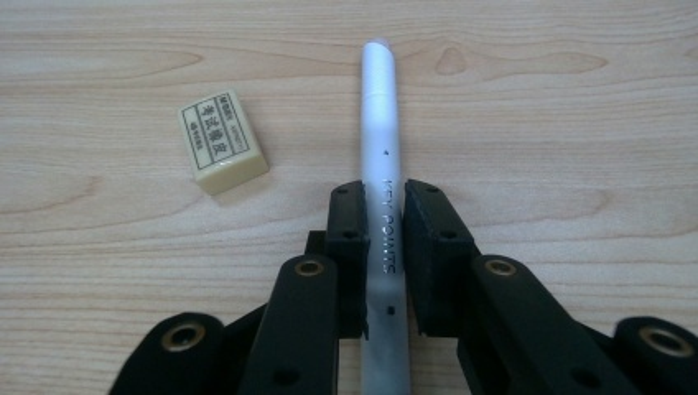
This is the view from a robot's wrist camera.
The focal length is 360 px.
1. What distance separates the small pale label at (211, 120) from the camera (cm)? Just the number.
12.2
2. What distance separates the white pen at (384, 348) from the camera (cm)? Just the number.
8.0
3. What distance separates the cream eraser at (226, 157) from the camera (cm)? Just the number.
11.6
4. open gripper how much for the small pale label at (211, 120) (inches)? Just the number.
0.7
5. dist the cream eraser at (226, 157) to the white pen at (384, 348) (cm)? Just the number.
7.6
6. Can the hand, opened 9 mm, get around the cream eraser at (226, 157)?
No
